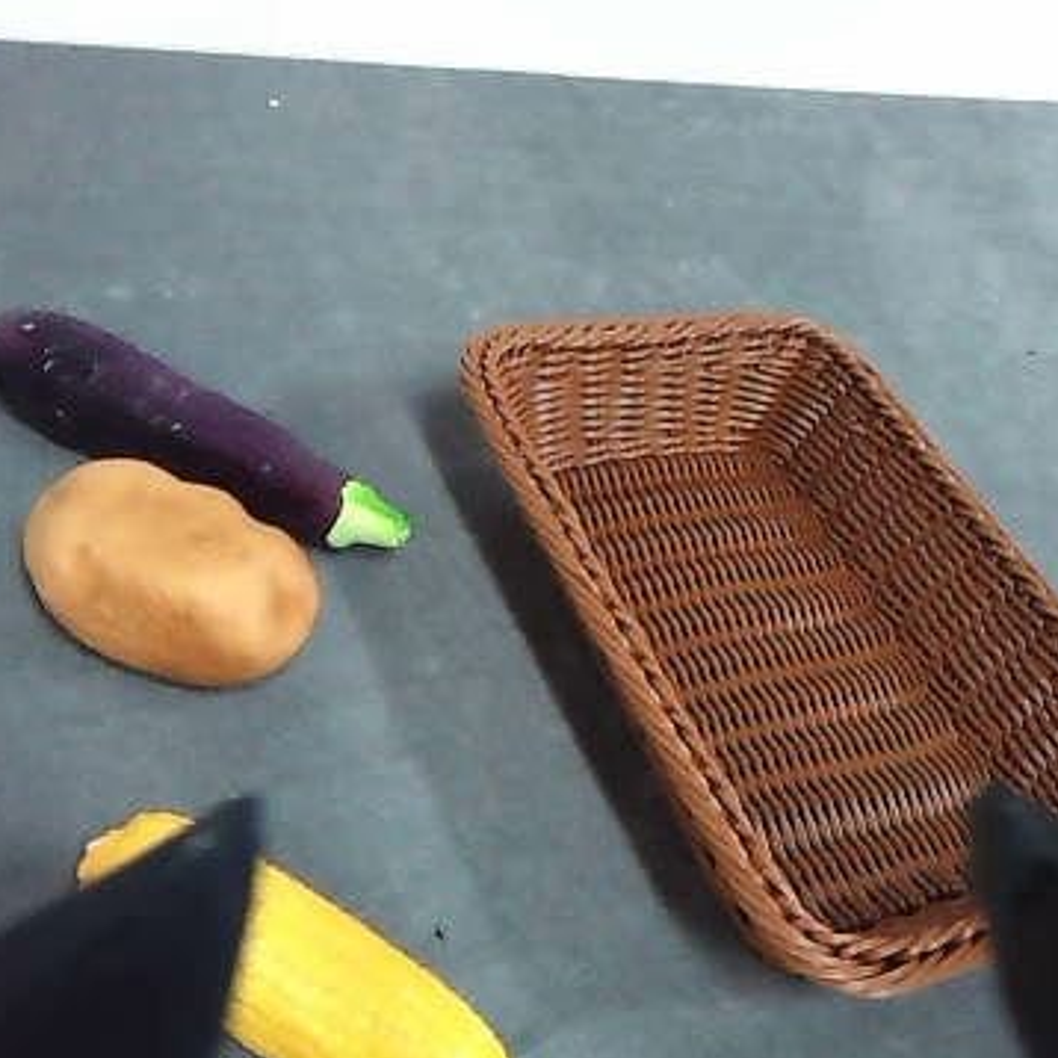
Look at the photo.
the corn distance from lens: 351 mm
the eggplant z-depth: 488 mm
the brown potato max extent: 92 mm
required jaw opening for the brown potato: 61 mm
